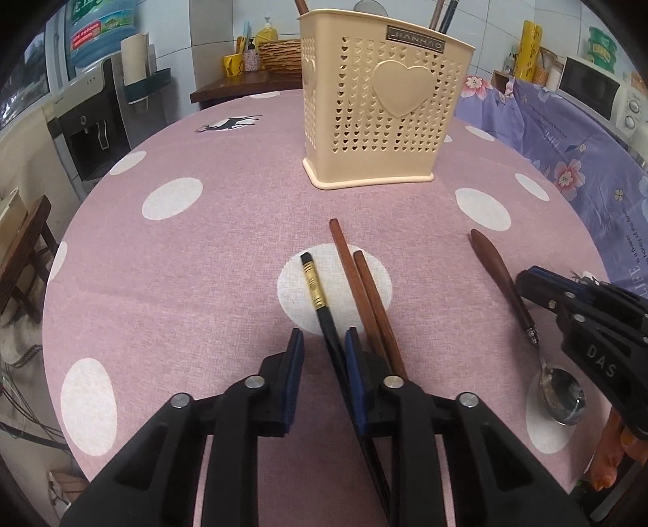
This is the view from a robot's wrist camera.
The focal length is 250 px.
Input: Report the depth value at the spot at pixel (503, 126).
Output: 558 mm.
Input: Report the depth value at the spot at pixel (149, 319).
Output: 129 mm.
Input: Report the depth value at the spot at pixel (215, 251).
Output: 164 mm.
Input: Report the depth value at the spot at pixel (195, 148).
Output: 272 mm.
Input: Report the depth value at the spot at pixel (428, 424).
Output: 53 mm.
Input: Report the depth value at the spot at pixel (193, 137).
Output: 297 mm.
